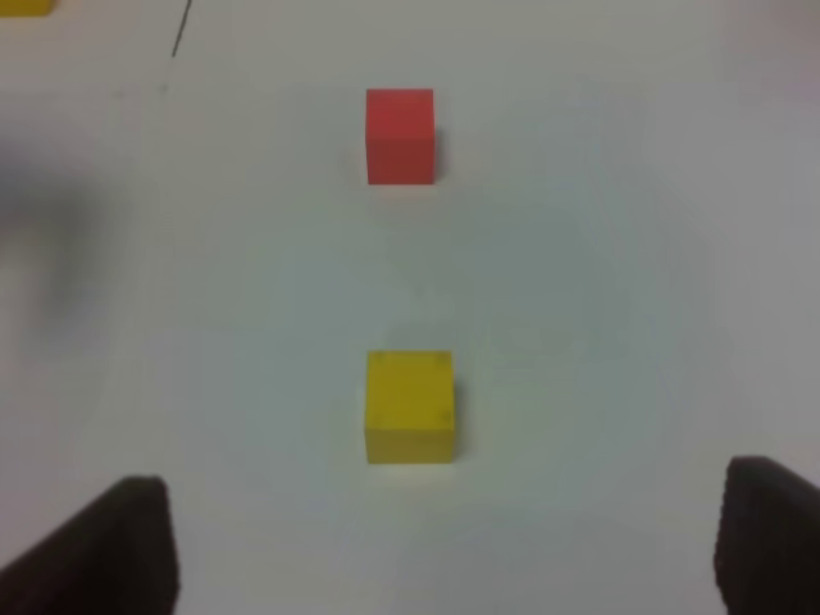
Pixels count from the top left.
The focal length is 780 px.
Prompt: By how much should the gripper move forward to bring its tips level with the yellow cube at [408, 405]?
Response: About 20.4 centimeters.

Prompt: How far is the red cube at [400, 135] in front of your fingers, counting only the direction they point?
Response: About 34.3 centimeters.

